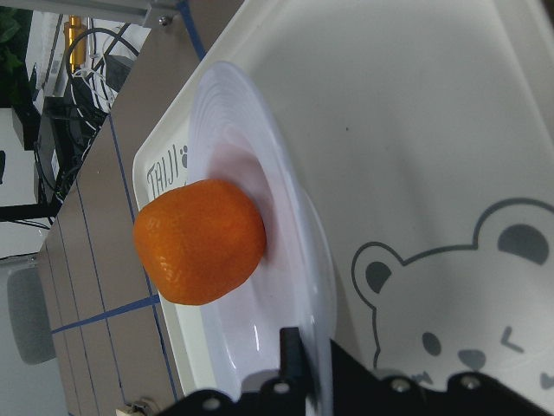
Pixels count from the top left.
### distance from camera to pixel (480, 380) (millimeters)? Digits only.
105

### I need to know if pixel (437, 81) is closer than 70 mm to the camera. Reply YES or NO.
NO

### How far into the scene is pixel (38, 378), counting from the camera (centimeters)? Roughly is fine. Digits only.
171

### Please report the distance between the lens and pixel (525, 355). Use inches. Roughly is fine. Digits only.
6

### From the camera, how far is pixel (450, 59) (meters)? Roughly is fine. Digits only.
0.16

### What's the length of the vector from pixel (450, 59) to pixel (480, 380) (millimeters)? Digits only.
115

